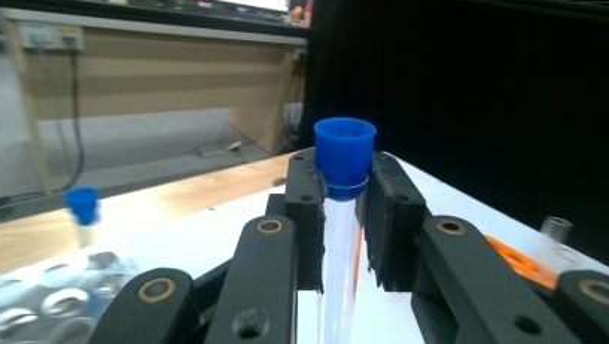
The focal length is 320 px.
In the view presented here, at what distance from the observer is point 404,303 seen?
326 mm

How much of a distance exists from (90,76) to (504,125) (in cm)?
151.0

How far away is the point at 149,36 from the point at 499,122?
4.469 ft

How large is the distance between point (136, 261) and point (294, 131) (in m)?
1.780

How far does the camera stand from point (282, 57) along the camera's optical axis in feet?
5.892

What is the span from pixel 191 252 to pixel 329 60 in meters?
1.276

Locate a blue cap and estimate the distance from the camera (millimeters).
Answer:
(344, 160), 96 millimeters

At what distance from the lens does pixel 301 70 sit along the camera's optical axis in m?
1.875

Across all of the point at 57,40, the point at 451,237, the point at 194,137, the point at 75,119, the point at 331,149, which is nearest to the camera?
the point at 451,237

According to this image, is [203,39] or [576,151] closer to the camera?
[576,151]

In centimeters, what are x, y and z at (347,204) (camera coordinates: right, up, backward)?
(1.3, -1.0, -10.1)

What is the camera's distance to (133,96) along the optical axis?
1393 millimetres

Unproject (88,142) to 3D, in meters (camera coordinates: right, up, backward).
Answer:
(-1.197, 0.165, -1.788)

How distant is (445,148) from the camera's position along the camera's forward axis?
1.206 m

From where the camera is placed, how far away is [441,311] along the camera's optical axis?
0.233 feet

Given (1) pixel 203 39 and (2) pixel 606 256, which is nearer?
(2) pixel 606 256

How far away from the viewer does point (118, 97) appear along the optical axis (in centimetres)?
135.6

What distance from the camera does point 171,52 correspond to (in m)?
1.413
